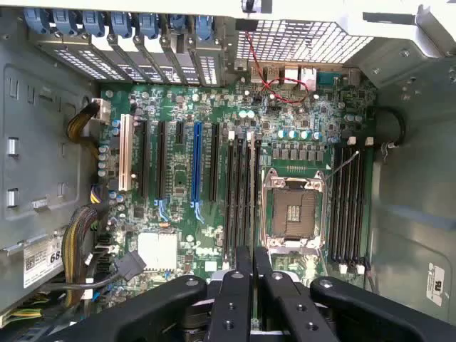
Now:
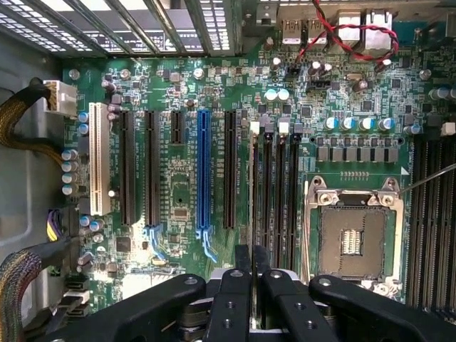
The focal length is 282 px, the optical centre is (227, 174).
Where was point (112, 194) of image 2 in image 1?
[134, 176]
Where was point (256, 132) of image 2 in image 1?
[232, 138]
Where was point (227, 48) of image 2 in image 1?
[215, 82]
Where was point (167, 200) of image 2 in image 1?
[170, 182]
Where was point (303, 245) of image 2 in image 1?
[262, 214]
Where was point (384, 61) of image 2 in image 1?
[314, 96]
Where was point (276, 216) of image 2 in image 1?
[244, 195]
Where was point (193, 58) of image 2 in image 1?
[192, 87]
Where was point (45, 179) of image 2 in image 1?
[87, 165]
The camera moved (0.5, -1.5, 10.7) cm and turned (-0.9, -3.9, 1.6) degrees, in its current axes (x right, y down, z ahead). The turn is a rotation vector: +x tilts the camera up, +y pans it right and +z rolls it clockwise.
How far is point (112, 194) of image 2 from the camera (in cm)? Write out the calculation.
In image 1: (134, 176)
Lens distortion: small
Corrected for the turn = (134, 176) rotated by (0.9, 3.9, -1.6) degrees = (155, 174)
Shift in x = 155 - 112 = 43 px
Pixels from centre = 155 - 227 = -72 px
Depth = (focal length * move right - pixels from centre * move ahead) / shift = (282 * 0.5 - (-72) * 10.7) / 43 = (141 - (-770.4)) / 43 = 911.4 / 43 = 21.2 cm
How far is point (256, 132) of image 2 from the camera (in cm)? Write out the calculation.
In image 1: (232, 138)
Lens distortion: small
Corrected for the turn = (232, 138) rotated by (0.9, 3.9, -1.6) degrees = (250, 133)
Shift in x = 250 - 256 = -6 px, too small to triangulate
Depth ≈ 20.0 cm
